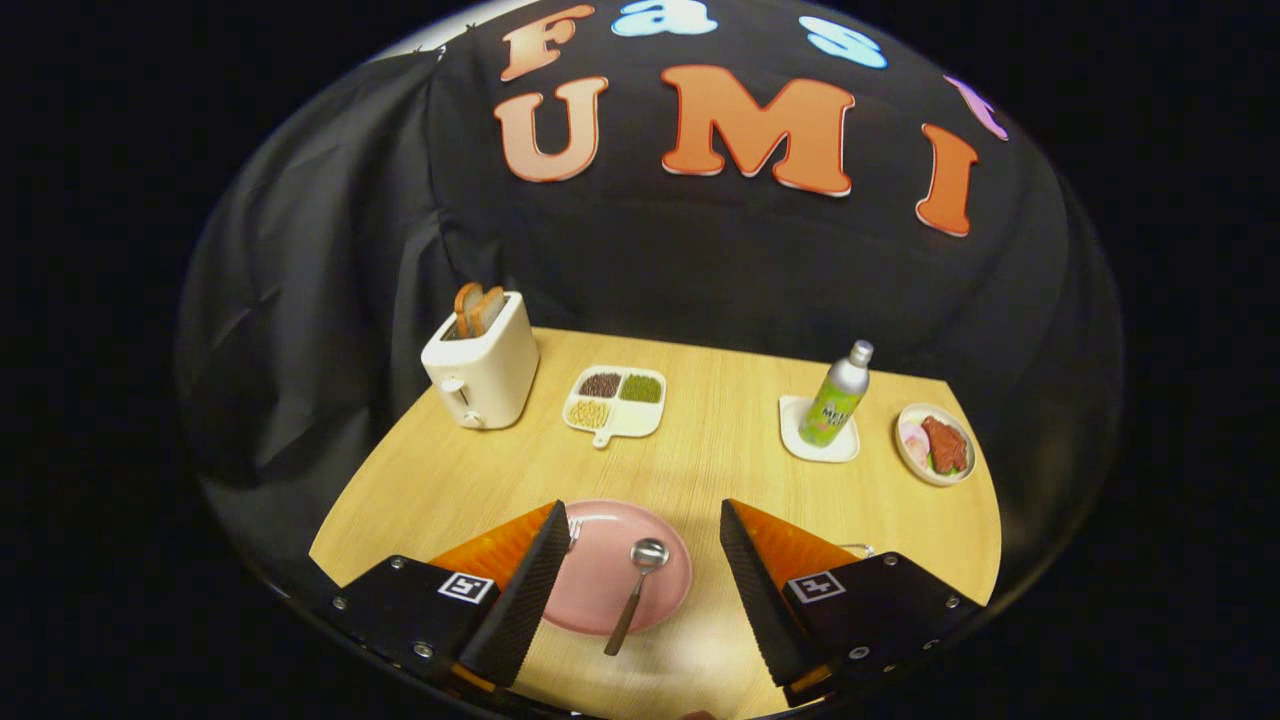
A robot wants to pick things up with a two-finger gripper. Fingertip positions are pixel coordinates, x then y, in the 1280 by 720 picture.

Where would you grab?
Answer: [[836, 352], [872, 374]]

